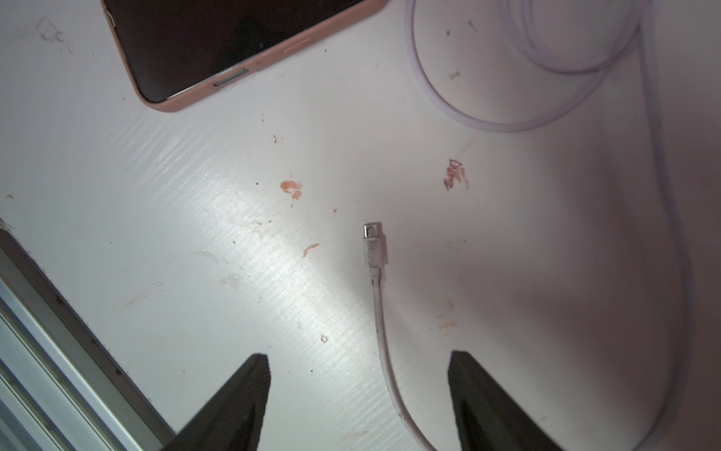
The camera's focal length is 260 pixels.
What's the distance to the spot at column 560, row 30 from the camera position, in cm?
13.8 centimeters
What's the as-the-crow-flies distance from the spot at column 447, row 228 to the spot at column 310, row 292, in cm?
8.8 centimeters
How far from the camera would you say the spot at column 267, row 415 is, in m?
0.169 meters
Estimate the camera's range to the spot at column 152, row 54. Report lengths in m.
0.143 meters
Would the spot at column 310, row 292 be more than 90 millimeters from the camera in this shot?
yes
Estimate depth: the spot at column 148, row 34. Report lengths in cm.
14.2 centimeters
